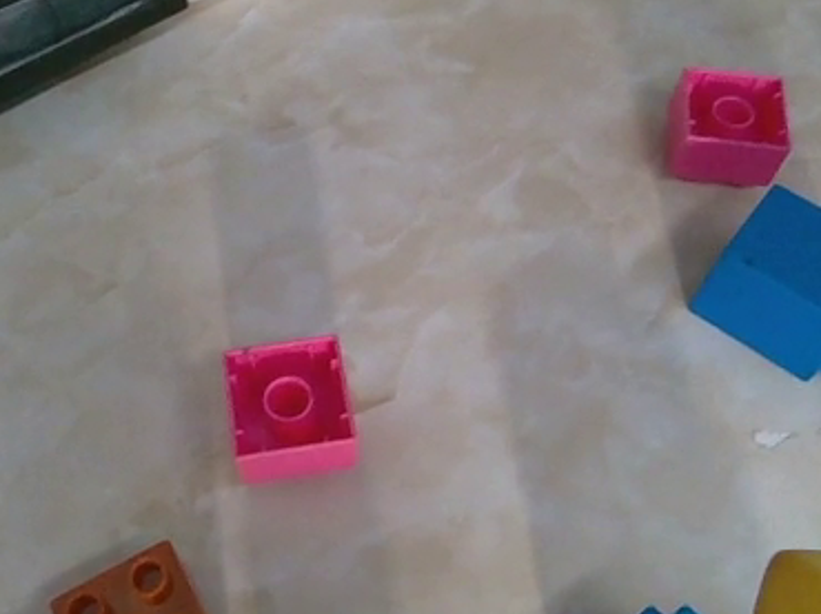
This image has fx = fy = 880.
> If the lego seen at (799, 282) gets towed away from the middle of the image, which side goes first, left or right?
right
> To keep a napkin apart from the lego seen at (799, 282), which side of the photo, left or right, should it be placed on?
left
